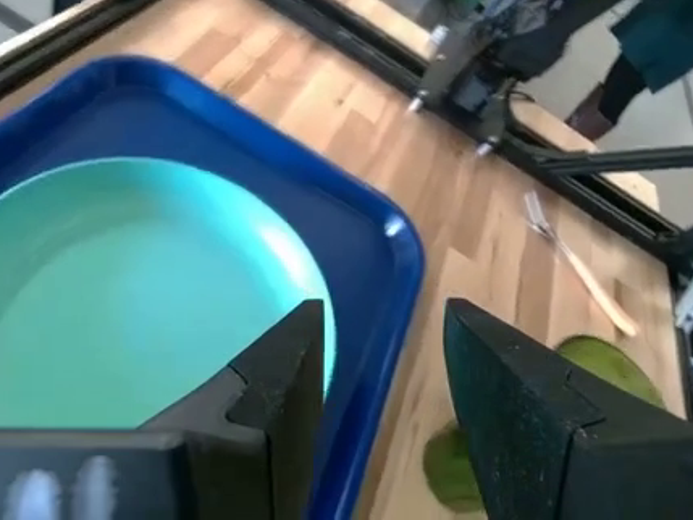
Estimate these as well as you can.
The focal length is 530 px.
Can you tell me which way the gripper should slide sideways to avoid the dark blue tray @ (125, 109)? right
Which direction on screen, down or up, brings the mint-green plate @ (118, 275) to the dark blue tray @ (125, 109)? up
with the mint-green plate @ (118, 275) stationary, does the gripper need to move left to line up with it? yes
